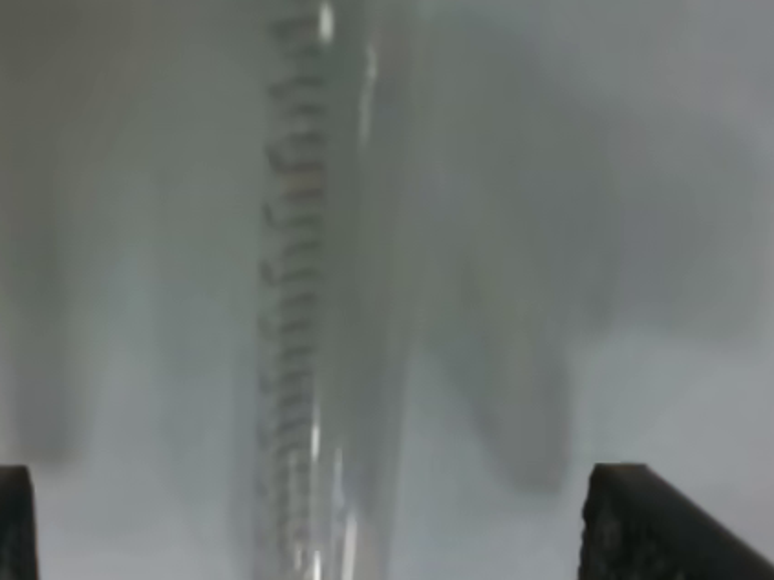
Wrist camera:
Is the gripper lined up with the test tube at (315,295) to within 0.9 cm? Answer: no
